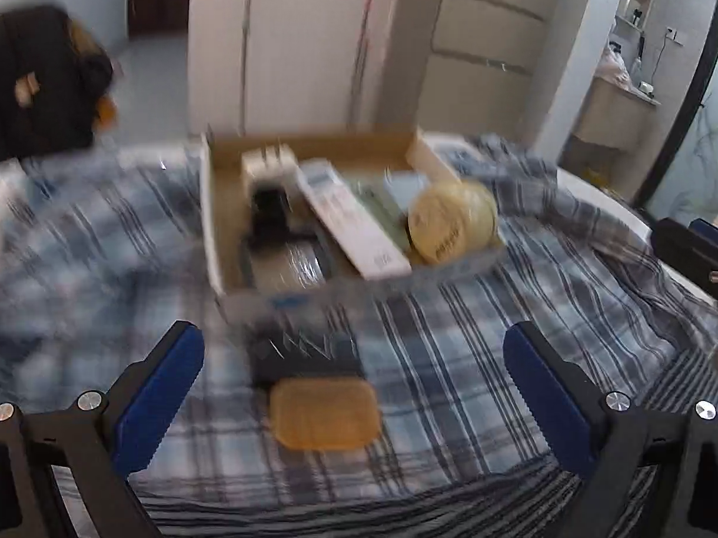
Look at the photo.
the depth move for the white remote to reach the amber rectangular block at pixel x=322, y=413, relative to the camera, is closer
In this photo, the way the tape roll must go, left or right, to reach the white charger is left.
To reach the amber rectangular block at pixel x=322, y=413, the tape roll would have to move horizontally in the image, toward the left.
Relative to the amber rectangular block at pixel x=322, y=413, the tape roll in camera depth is farther.
